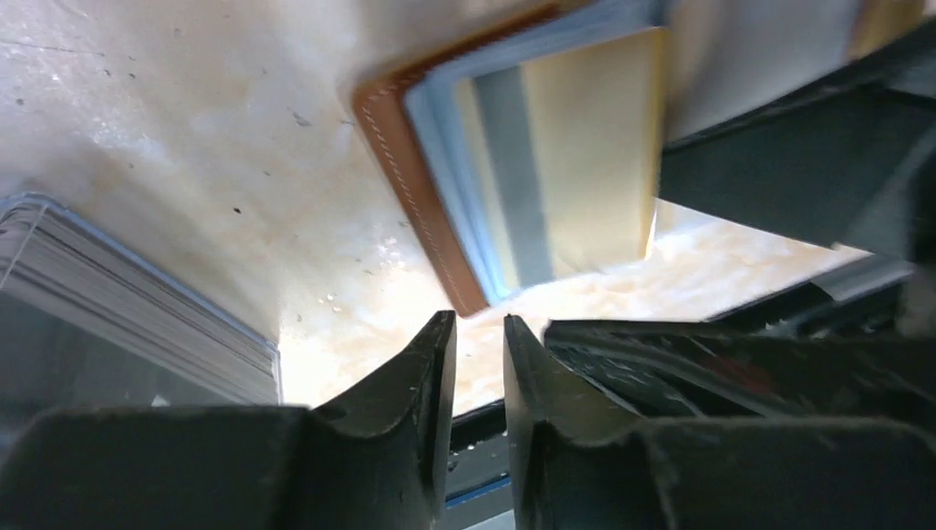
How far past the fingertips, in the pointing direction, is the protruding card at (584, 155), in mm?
39
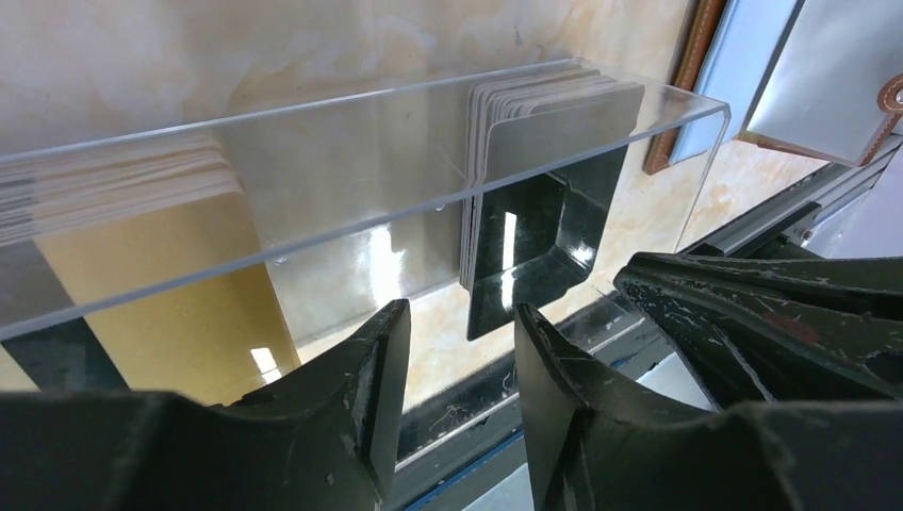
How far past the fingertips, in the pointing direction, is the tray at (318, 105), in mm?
35
